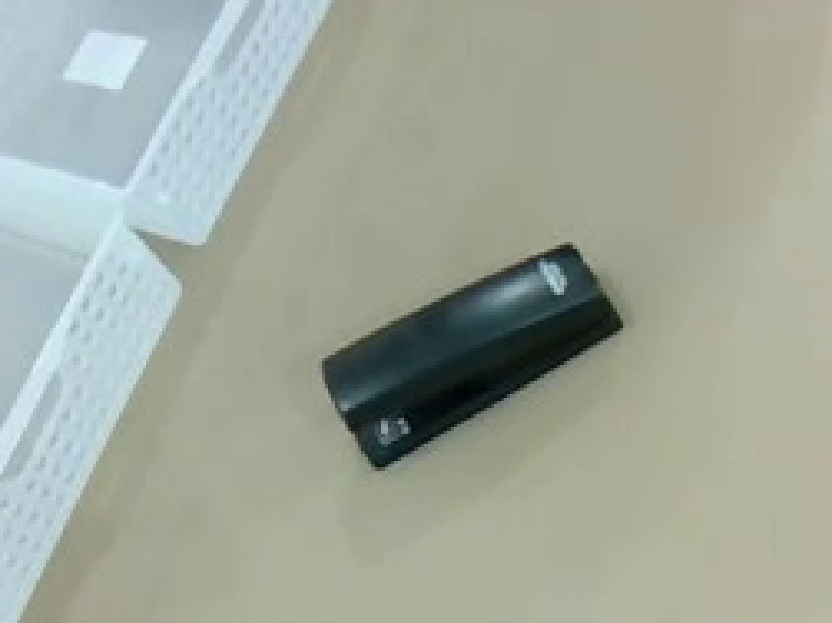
[request] how long is the black stapler at (x=472, y=352)
(Unit: m)
[reply] About 0.113m.
